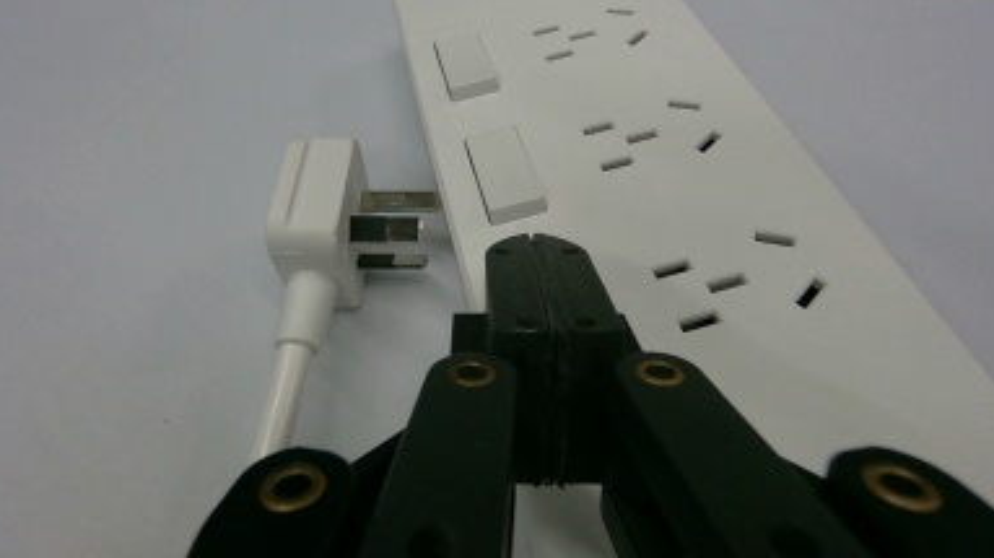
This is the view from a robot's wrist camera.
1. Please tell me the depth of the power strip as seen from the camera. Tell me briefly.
Relative to the camera, the power strip sits at a depth of 12.8 cm.
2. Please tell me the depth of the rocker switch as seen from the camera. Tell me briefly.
Relative to the camera, the rocker switch sits at a depth of 13.6 cm.
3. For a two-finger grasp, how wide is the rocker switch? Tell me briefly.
A grasp on the rocker switch requires a jaw opening of about 1.3 cm.
